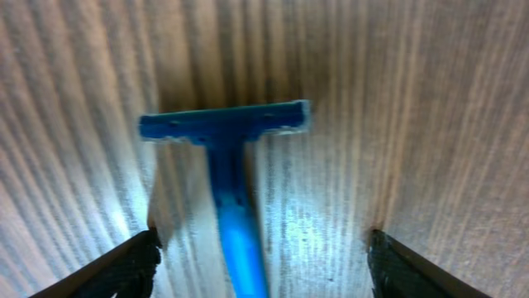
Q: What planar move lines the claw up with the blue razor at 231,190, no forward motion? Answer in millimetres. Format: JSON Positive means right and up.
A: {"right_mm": -7, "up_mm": 34}
